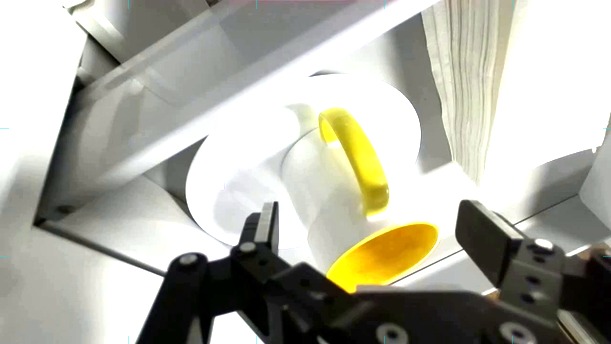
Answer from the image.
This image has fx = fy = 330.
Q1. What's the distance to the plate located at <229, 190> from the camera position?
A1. Maybe 0.25 metres.

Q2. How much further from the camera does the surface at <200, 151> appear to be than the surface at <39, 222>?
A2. It's 0.08 metres farther away.

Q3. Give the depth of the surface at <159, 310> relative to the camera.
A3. The depth is 0.09 metres.

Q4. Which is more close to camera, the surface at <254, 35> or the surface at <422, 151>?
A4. It's the surface at <254, 35>.

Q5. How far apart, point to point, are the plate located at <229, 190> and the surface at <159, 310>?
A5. Roughly 0.17 metres in a straight line.

